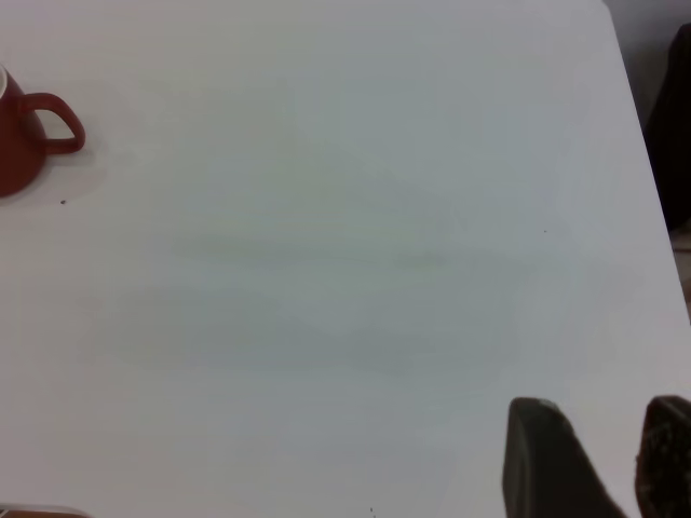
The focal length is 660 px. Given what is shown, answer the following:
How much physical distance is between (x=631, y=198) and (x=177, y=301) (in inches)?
15.44

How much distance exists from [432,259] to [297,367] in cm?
14.3

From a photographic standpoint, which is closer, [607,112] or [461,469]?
[461,469]

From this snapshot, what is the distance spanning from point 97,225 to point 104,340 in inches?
4.04

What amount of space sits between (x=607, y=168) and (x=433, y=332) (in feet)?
0.764

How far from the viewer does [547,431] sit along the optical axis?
10.8 centimetres

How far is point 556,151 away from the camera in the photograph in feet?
1.955

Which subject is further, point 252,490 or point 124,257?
point 124,257

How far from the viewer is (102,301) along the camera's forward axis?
0.500 metres

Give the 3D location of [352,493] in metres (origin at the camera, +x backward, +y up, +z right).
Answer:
(-0.439, -0.153, 0.009)

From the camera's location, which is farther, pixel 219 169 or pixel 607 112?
pixel 607 112

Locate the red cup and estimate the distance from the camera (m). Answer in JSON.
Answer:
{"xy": [21, 131], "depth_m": 0.498}

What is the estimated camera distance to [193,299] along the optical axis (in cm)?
50.5

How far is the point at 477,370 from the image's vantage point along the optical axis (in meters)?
0.487

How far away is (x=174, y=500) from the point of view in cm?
43.2

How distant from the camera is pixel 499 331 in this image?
1.652ft

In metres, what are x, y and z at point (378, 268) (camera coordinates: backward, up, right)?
(-0.527, -0.003, 0.031)

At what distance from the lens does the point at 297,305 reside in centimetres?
50.6
